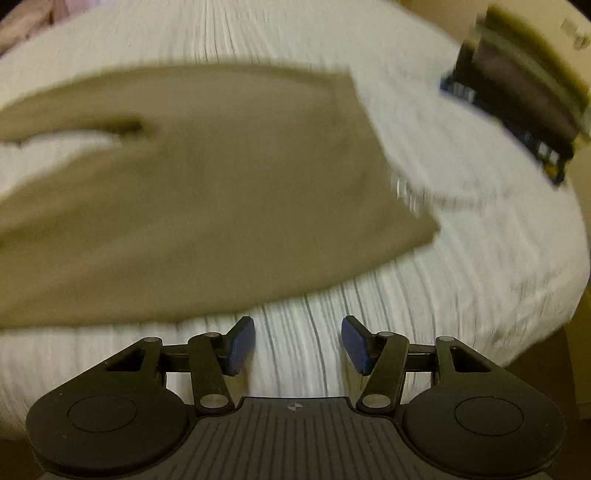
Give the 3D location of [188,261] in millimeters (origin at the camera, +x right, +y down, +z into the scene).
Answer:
(-75, 5, 180)

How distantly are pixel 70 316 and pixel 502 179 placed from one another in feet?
1.705

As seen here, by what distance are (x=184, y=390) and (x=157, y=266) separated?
0.087 meters

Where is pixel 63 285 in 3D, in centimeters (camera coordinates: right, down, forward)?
(-17.8, 2.3, 15.2)

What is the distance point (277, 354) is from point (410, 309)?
4.12 inches

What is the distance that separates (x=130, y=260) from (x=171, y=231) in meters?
0.038

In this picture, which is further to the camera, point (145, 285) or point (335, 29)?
point (335, 29)

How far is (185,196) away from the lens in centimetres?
20.1

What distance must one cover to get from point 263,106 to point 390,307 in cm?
24.4

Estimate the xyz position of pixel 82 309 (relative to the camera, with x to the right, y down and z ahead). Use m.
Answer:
(-0.155, 0.040, 0.152)

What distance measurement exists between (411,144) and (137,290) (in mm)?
326

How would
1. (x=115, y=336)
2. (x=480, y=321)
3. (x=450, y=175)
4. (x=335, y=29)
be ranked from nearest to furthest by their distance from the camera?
(x=115, y=336)
(x=480, y=321)
(x=450, y=175)
(x=335, y=29)

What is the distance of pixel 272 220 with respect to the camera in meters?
0.204

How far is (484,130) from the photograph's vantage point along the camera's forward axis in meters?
0.367

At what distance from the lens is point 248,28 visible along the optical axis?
1.414 feet

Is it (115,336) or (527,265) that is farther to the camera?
(527,265)

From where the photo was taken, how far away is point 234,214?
201mm

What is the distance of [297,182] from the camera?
22.4 centimetres

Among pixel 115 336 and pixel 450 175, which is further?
pixel 450 175

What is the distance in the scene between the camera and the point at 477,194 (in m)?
0.280

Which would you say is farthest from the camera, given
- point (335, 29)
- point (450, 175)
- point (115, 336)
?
point (335, 29)

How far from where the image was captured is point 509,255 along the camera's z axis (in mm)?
242

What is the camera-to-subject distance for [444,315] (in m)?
0.196
